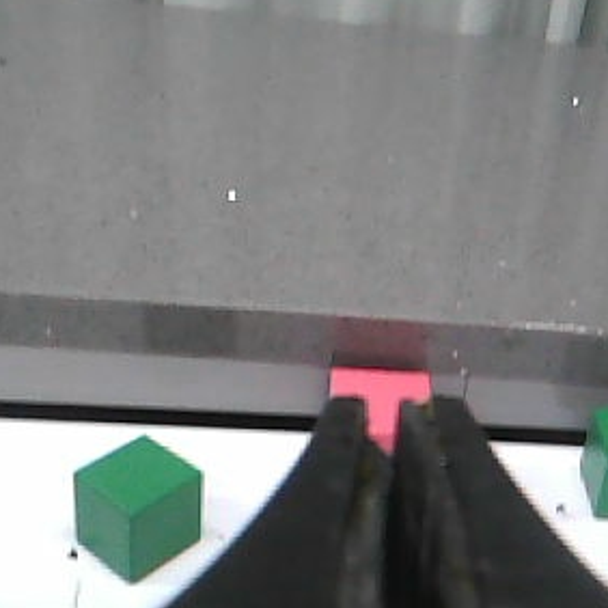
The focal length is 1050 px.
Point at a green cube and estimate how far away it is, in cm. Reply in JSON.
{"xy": [139, 496], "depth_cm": 53.6}
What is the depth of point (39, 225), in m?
0.68
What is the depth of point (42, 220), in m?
0.69
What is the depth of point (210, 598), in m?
0.08
